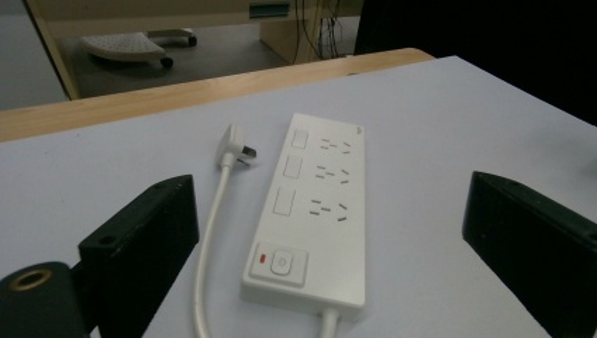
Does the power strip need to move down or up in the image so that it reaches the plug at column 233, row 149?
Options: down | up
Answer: up
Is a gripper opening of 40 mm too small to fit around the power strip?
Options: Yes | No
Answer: Yes
